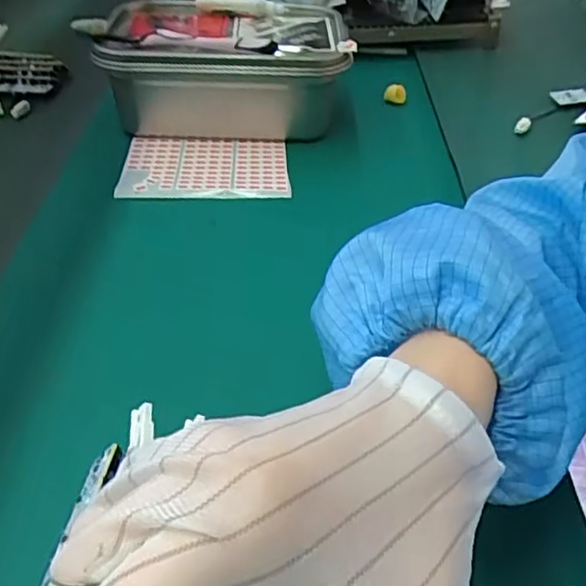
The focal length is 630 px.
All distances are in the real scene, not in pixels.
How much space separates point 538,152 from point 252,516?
0.572 metres

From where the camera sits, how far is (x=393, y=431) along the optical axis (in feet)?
0.580

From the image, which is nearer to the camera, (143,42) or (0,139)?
(143,42)

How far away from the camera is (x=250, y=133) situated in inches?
24.55

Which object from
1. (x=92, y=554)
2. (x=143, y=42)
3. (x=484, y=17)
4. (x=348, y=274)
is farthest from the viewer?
(x=484, y=17)

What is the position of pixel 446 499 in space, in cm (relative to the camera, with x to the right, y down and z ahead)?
(4.2, 5.6, 17.1)

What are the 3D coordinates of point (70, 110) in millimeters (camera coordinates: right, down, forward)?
(-246, -202, 691)

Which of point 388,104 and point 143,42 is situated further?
point 388,104

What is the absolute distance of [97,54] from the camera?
0.568 m

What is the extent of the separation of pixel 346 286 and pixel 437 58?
0.621 meters

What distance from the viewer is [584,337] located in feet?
0.905

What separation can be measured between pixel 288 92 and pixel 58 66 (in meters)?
0.331

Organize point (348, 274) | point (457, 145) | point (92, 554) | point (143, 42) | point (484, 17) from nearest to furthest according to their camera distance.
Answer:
point (92, 554) < point (348, 274) < point (143, 42) < point (457, 145) < point (484, 17)

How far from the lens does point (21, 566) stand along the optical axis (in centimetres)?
54.6

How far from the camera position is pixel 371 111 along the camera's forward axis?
680 mm

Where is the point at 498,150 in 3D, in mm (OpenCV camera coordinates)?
(210, -145, 636)

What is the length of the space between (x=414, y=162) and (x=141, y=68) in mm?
320

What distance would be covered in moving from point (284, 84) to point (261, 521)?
483 mm

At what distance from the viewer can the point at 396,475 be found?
0.168 meters

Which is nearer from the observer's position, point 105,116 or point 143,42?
point 143,42

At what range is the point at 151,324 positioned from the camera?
23.56 inches

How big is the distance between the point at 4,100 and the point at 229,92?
0.976 feet

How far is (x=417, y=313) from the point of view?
0.238 meters
